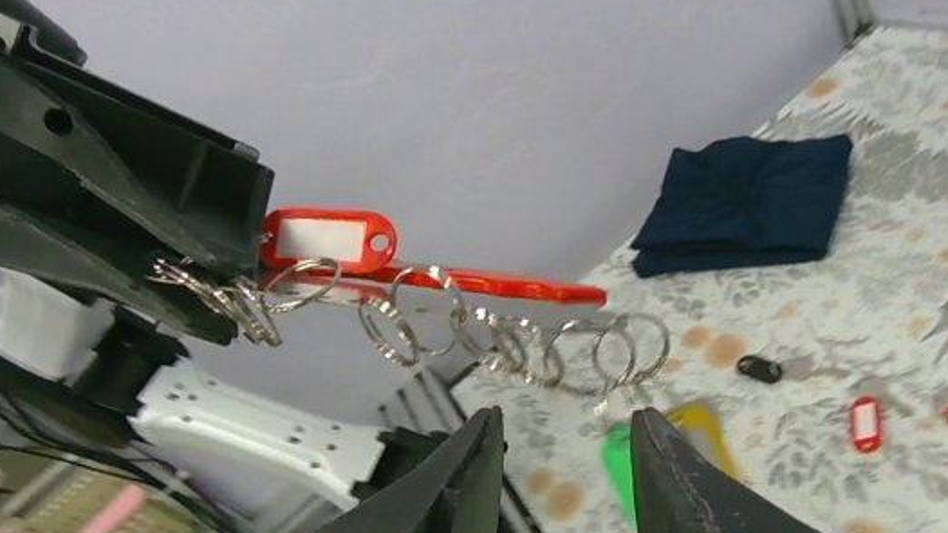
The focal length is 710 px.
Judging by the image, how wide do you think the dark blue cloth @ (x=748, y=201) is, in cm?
20.5
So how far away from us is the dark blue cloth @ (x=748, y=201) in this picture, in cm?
73.3
